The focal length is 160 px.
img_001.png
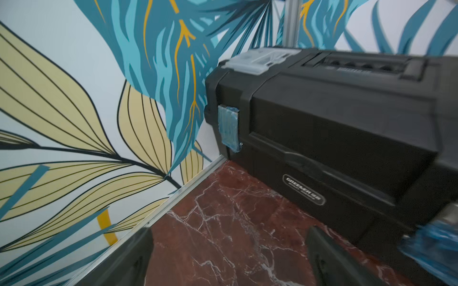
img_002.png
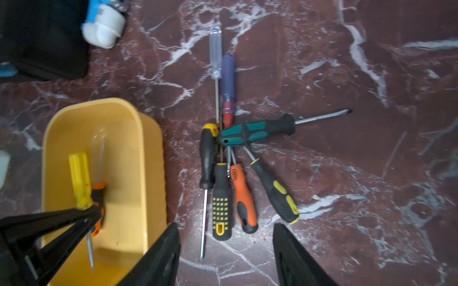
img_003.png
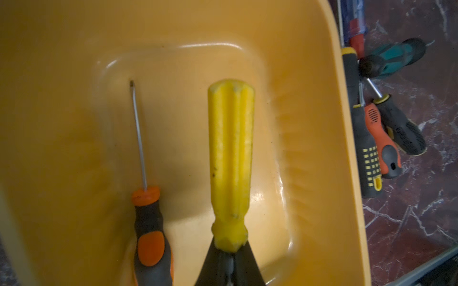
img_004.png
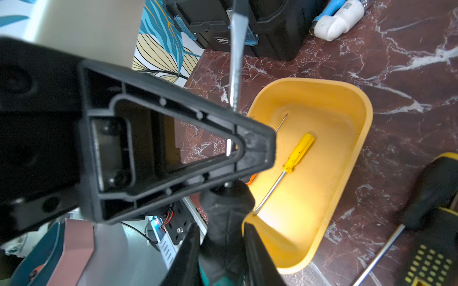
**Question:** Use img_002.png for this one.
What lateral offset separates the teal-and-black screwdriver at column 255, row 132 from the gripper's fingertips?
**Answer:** Right by 3.7 cm

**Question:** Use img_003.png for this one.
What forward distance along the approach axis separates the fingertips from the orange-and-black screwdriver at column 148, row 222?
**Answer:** 1.3 cm

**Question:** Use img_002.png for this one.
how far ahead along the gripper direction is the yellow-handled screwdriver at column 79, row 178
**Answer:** 9.4 cm

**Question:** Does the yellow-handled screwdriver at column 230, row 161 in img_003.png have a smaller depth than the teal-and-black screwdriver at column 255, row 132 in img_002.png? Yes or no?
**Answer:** Yes

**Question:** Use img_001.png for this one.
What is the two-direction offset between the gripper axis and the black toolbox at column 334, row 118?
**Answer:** Right by 10.2 cm and up by 3.8 cm

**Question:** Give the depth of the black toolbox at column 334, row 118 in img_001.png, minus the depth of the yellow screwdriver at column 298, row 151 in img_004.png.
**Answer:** -10.4 cm

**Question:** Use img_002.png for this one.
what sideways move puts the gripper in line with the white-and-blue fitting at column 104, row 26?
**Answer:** Left by 20.2 cm

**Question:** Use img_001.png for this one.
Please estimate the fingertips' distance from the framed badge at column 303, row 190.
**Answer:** 17.1 cm

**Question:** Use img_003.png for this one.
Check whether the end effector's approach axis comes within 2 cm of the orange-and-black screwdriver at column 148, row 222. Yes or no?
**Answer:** No

